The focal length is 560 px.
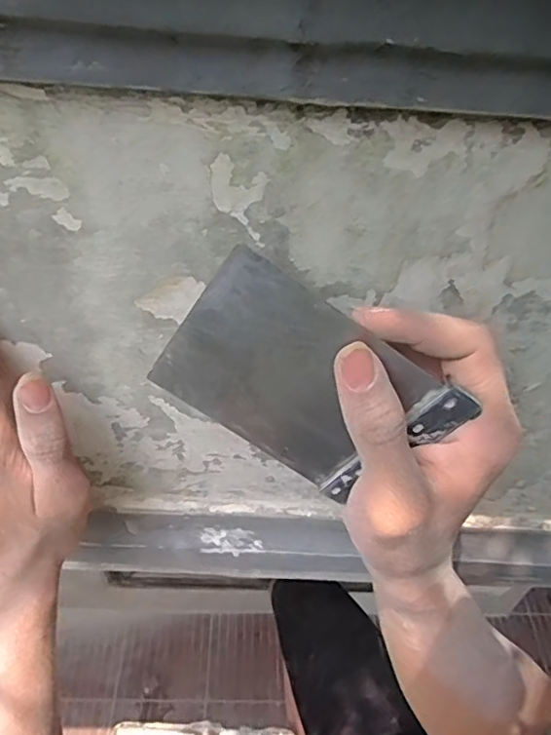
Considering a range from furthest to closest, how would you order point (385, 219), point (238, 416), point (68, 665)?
point (68, 665), point (238, 416), point (385, 219)

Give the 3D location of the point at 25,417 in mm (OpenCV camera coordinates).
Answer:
(-109, 22, 245)

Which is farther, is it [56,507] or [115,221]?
[56,507]

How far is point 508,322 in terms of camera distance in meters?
0.248

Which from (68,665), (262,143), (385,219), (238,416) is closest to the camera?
(262,143)

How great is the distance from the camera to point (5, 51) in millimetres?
161

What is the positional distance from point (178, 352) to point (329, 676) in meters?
0.581

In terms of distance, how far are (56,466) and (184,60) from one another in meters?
0.177

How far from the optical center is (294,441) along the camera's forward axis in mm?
239

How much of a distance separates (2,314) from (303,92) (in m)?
0.160

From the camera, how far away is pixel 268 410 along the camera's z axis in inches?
9.13

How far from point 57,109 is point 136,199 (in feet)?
0.123

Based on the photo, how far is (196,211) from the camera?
20.8 centimetres

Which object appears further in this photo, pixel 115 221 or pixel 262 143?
pixel 115 221

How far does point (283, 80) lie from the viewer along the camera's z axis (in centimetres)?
16.7

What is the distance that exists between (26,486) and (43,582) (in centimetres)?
5.7

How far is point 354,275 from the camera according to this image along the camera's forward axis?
0.757 feet

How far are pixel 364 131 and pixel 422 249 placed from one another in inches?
2.14

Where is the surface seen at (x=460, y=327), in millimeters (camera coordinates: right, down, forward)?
(65, -14, 197)

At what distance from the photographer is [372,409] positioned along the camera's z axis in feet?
0.651

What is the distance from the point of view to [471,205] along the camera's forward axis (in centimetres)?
20.5

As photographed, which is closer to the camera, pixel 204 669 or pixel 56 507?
pixel 56 507

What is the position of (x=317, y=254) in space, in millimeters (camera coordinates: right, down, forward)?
(17, -44, 223)
